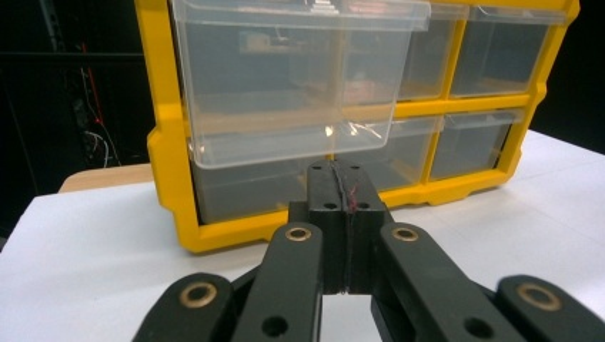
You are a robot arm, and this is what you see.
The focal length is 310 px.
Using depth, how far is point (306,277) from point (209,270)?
That's roughly 0.215 metres.
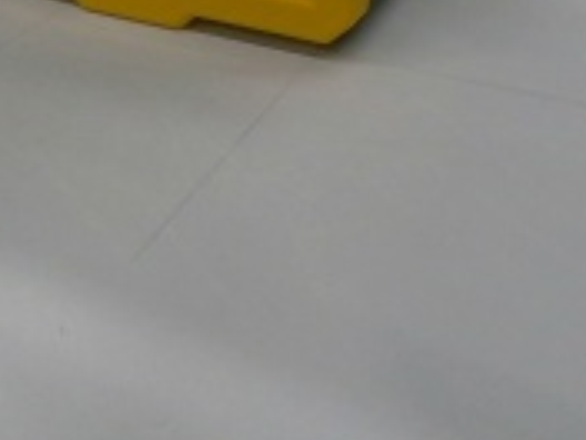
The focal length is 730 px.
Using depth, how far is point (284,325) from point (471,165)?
That's roughly 0.090 metres.
